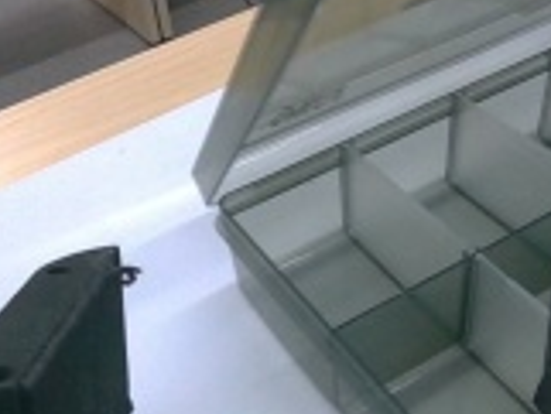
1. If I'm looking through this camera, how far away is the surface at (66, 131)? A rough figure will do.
39 centimeters.
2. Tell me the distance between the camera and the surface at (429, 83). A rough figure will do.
25 centimeters.
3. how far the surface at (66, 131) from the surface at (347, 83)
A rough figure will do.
22 centimeters.
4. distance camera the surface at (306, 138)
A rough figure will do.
24 centimeters.
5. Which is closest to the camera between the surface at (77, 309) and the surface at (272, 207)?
The surface at (77, 309).
